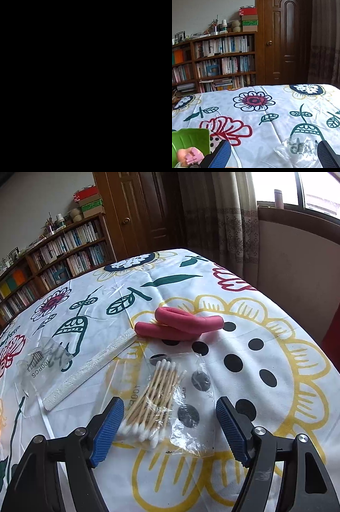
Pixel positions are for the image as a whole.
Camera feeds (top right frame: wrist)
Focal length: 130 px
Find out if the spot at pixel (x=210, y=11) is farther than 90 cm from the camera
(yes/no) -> Yes.
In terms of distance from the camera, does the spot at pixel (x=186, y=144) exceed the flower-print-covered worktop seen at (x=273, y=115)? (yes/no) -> No.
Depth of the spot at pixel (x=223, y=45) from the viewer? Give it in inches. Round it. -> The camera is 60 in from the spot at pixel (x=223, y=45).
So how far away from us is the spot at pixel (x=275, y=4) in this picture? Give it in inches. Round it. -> Maybe 63 in.
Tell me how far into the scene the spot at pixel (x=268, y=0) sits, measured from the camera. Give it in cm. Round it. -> Somewhere near 155 cm.
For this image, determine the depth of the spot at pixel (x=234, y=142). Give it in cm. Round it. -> About 27 cm from the camera.
